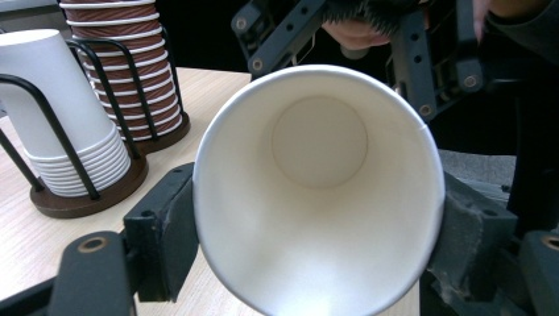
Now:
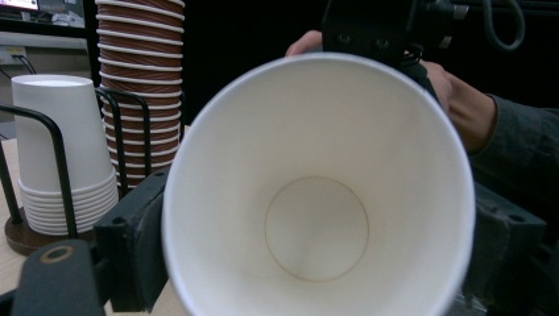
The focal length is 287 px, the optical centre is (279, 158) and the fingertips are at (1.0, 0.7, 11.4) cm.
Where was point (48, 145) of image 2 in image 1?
[35, 109]
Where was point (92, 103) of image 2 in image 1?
[68, 57]
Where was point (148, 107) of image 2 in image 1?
[129, 51]
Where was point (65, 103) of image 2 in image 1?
[37, 61]
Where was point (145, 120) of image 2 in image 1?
[131, 68]
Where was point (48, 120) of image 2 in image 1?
[25, 83]
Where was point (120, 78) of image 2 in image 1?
[90, 23]
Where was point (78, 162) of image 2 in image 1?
[73, 122]
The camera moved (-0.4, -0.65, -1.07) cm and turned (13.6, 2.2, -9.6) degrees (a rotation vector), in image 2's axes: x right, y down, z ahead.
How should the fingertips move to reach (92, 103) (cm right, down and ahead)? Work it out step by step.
In image 1: (68, 57)
Lens distortion: small
With the camera's turn undone = (68, 57) rotated by (-13.6, -2.2, 9.6) degrees = (79, 94)
Disparity in x = 79 - 92 = -13 px
Pixels from centre = 79 - 279 = -200 px
Depth = (focal length * move right - pixels from centre * move ahead) / disparity = (287 * (-0.4) - (-200) * (-1.07)) / (-13) = (-114.8 - 214) / (-13) = -328.8 / (-13) = 25.3 cm
Right of the camera = (x - centre x) * depth / focal length = (92 - 279) * 25.3 / 287 = -16.5 cm
Down from the camera = (y - centre y) * depth / focal length = (103 - 158) * 25.3 / 287 = -4.8 cm
From the fingertips = (right, down, depth) - fingertips = (-16.5, -4.8, 25.3) - (1.0, 0.7, 11.4) = (-17.5, -5.5, 13.9) cm
Between the fingers? no
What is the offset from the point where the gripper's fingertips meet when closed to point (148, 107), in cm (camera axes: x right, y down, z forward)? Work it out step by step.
In image 1: (129, 51)
Lens distortion: small
With the camera's turn undone = (129, 51) rotated by (-13.6, -2.2, 9.6) degrees = (139, 99)
Disparity in x = 139 - 148 = -9 px, too small to triangulate
Estimated depth ≈ 30.5 cm
Right of the camera = (x - centre x) * depth / focal length = (148 - 279) * 30.5 / 287 = -13.9 cm
Down from the camera = (y - centre y) * depth / focal length = (107 - 158) * 30.5 / 287 = -5.4 cm
From the fingertips = (right, down, depth) - fingertips = (-13.9, -5.4, 30.5) - (1.0, 0.7, 11.4) = (-14.9, -6.1, 19.1) cm
Between the fingers? no
